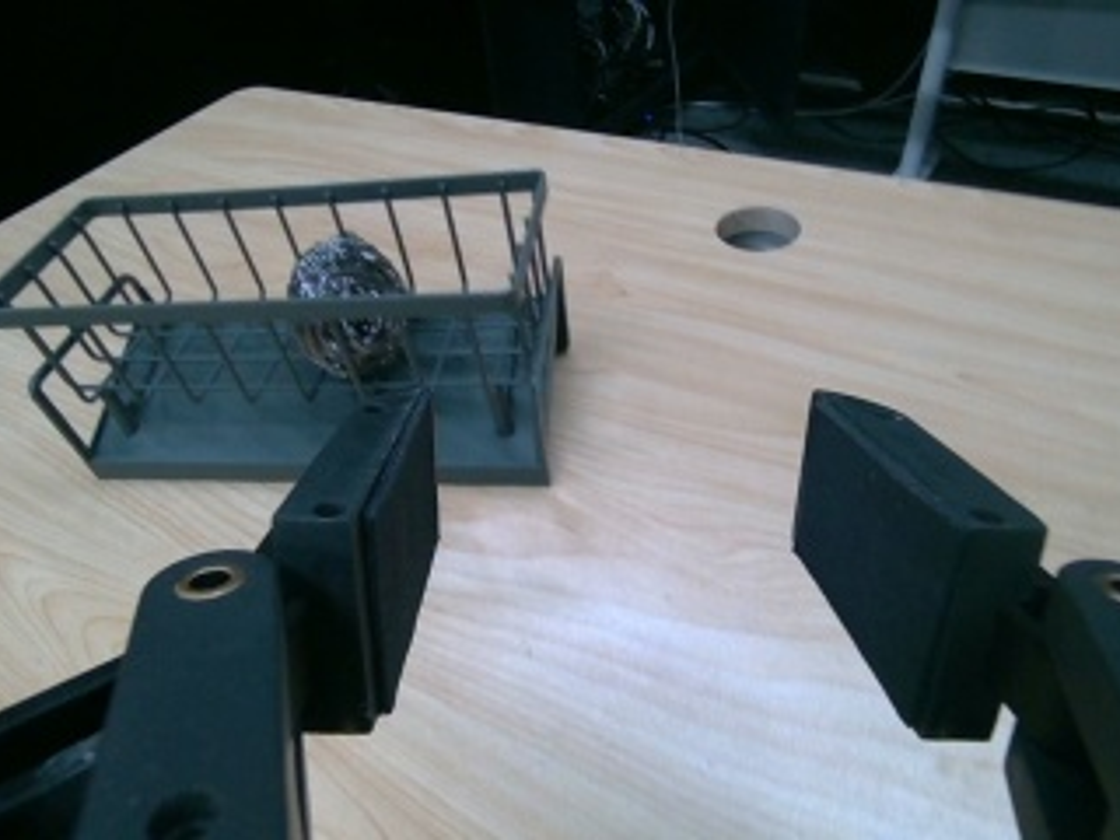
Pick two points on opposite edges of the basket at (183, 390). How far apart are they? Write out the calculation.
Physical size ~ 13.2 cm
Edge pixels: (269, 190), (269, 477)
Apparent size = 477 - 190 = 287 px
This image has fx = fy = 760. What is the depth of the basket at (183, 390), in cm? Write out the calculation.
Depth = focal length * physical size / apparent size = 760 * 13.2 / 287 = 35.0 cm
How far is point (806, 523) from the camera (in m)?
0.103
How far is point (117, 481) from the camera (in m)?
0.371
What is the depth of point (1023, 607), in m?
0.072
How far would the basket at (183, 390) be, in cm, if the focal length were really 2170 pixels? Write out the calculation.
Depth = focal length * physical size / apparent size = 2170 * 13.2 / 287 = 99.8 cm
